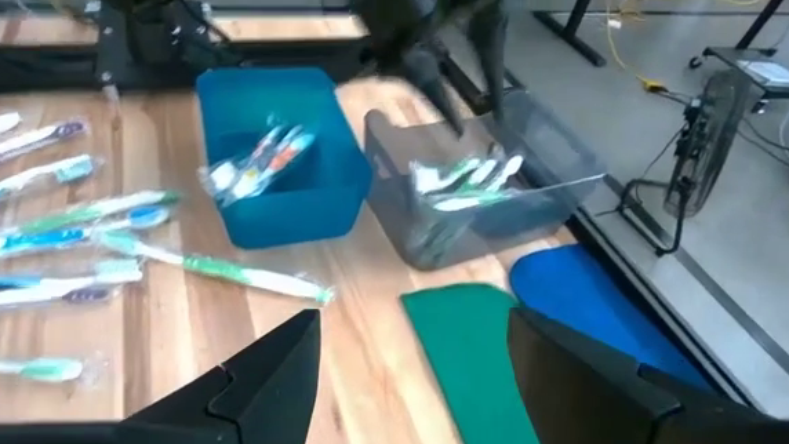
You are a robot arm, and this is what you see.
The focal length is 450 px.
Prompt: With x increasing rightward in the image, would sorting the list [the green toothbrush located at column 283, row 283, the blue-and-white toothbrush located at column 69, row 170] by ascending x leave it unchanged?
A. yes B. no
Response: B

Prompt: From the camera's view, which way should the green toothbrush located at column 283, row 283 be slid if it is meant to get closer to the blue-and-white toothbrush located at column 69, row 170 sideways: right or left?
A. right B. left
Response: B

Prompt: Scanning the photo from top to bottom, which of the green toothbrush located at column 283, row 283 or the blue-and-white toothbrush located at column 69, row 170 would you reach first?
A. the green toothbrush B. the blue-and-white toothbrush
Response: B

